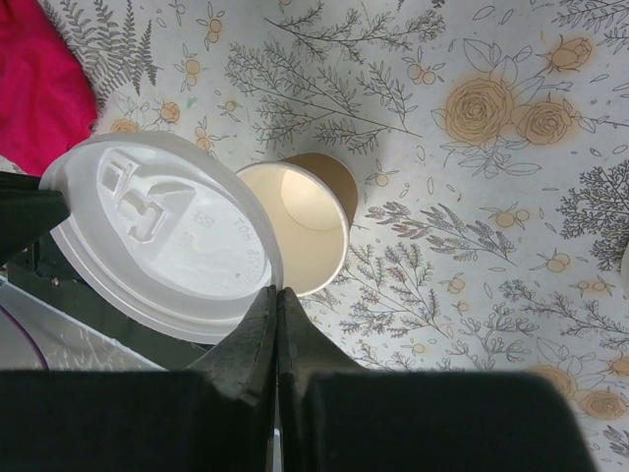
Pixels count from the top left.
Which one is closer to the lens, point [525, 399] or point [520, 344], in this image?

point [525, 399]

Which one is closer to the lens, point [102, 251] or point [566, 119], in this image?

point [102, 251]

Which one is closer to the lens, point [460, 211] or point [276, 357], in this image?

point [276, 357]

Range to point [295, 56], in cm? Round it.

around 31 cm

Please determine how far apart point [102, 251] and point [520, 344] are. (in cm) Round it.

around 31 cm

How long would a straight line from point [295, 56] to point [276, 357] be, in cm? Round it.

around 26 cm

Roughly how far is point [525, 399] from point [460, 211] in the actual scene, in cm? Round it.

around 29 cm

